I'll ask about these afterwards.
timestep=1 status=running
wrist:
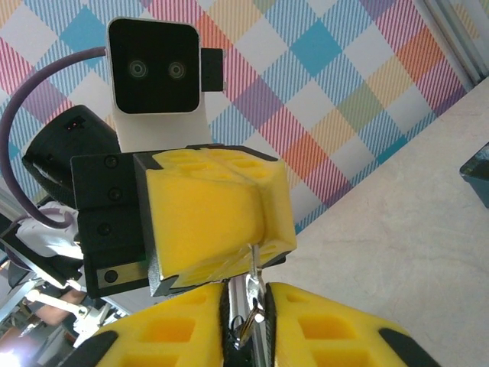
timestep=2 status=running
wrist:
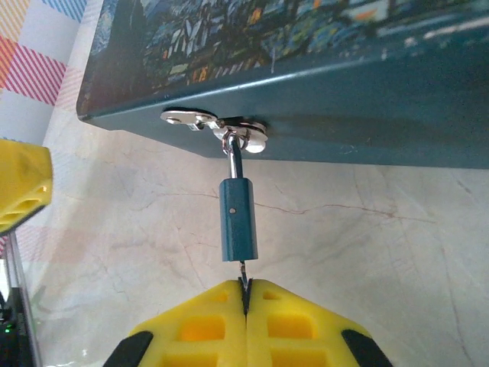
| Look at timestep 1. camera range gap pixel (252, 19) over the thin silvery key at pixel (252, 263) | 21.5 in |
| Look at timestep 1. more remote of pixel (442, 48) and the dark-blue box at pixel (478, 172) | pixel (442, 48) |
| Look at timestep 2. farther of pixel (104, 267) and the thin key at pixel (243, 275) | pixel (104, 267) |
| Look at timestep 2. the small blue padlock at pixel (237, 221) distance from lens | 3.5 in |
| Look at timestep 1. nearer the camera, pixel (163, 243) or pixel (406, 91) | pixel (163, 243) |
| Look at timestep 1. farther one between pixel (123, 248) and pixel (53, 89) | pixel (53, 89) |
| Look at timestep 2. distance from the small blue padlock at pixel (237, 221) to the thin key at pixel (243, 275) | 0.7 in |
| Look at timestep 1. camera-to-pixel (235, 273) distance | 4.6 in |
